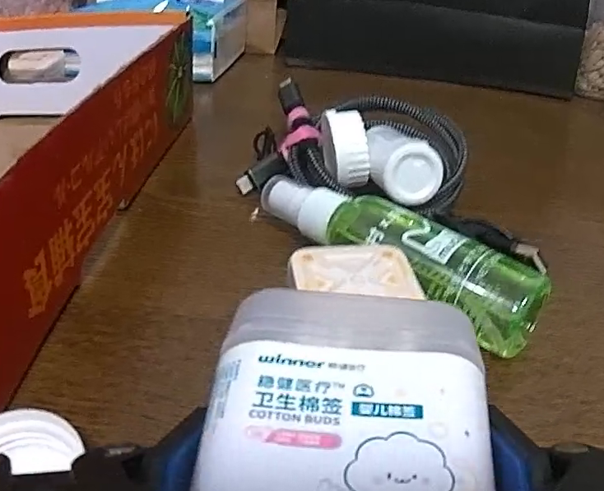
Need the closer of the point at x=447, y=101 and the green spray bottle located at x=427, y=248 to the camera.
The green spray bottle located at x=427, y=248 is in front.
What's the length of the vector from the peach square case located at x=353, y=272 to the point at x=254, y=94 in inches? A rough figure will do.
About 11 inches.
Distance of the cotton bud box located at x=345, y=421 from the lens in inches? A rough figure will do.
About 4 inches.
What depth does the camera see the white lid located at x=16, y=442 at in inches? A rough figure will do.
Roughly 6 inches.
